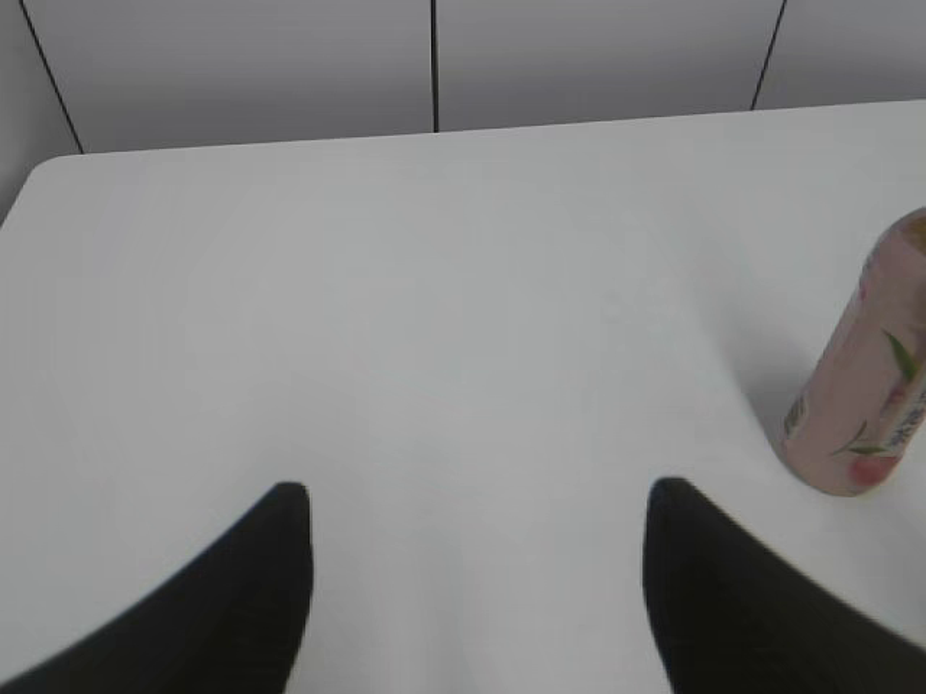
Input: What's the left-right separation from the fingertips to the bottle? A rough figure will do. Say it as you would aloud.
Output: right by two hundred four millimetres
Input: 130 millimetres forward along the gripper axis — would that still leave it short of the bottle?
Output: yes
